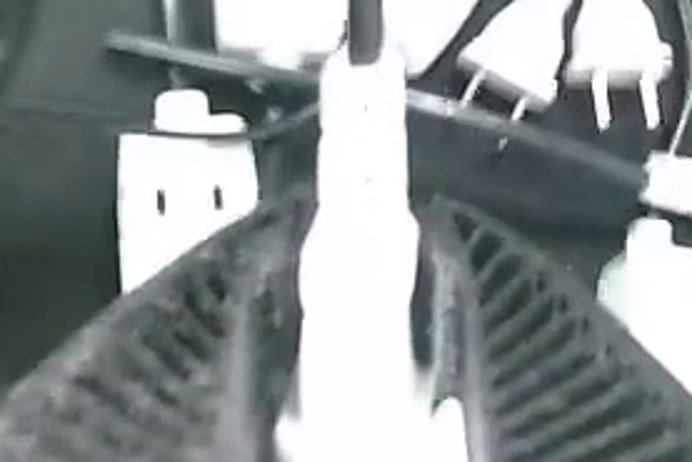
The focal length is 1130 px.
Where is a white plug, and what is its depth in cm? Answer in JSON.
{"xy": [623, 53], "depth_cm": 28.2}
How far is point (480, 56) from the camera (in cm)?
27.3
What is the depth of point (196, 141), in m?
0.248
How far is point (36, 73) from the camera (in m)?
0.255
